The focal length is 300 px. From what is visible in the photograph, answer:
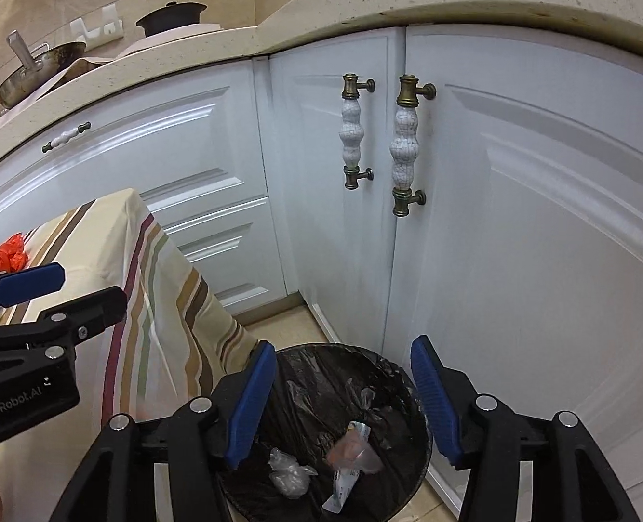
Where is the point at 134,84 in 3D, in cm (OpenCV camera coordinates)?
(-34.4, -32.1, 38.6)

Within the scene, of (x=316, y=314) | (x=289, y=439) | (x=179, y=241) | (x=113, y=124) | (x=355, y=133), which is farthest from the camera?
(x=316, y=314)

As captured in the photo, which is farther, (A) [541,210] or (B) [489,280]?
(B) [489,280]

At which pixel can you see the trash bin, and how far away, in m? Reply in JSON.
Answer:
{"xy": [327, 441], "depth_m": 0.354}

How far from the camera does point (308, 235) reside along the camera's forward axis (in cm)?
58.5

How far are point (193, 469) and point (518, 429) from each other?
82 mm

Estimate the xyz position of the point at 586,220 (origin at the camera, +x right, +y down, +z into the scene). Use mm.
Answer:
(141, -24, 110)

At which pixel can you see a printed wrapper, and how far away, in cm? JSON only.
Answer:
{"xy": [346, 484], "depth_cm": 29.1}

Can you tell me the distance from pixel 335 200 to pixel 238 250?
0.365m

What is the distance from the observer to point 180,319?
1.259ft

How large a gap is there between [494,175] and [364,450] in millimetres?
347

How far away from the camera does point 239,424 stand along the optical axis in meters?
0.072

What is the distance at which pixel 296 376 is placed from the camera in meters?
0.391

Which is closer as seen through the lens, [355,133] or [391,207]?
[355,133]

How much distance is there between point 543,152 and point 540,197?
0.090ft

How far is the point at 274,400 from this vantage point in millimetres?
383

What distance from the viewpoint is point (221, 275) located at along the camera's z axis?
710mm

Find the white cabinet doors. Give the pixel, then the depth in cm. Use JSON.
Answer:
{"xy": [555, 239], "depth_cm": 13.3}

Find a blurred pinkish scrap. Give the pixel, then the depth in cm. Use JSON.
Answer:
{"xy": [355, 455], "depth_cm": 32.0}

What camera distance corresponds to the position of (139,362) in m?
0.220

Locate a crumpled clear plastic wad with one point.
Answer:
(290, 477)

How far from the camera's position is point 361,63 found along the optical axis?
23.8 centimetres
